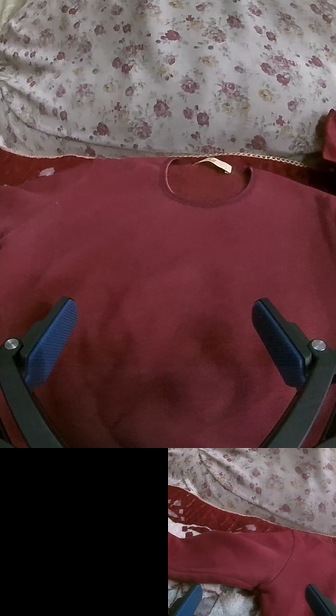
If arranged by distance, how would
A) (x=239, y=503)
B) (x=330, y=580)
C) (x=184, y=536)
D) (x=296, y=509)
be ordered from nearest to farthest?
(x=330, y=580)
(x=184, y=536)
(x=296, y=509)
(x=239, y=503)

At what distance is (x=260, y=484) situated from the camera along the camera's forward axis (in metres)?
0.351

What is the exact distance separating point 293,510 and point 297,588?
0.244 meters

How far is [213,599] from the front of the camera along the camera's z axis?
5.82 inches

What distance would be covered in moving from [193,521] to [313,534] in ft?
1.104

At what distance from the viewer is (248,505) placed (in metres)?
0.375

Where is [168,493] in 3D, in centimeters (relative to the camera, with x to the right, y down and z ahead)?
(-27.1, -13.7, 31.8)

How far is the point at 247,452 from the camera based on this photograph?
1.189ft

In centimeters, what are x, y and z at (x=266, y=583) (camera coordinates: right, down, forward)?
(2.1, 7.0, 15.6)

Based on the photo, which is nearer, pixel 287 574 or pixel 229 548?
pixel 287 574

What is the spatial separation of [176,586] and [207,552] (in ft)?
0.282

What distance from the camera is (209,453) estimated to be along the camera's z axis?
382 mm

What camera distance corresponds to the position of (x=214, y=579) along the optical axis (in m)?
0.159

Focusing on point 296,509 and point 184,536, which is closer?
point 184,536

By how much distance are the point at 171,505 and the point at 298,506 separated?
37.5 centimetres

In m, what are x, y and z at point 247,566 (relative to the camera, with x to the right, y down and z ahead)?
(-0.007, 0.053, 0.178)

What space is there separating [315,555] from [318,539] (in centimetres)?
6.8

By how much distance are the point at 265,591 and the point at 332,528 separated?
0.306m

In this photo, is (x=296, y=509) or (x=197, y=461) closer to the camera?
(x=296, y=509)

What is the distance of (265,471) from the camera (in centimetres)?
35.0

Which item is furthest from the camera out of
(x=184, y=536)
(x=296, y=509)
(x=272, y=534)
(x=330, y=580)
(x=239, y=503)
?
(x=239, y=503)

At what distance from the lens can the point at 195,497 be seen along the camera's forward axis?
37.1 centimetres

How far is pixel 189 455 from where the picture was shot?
1.314 feet
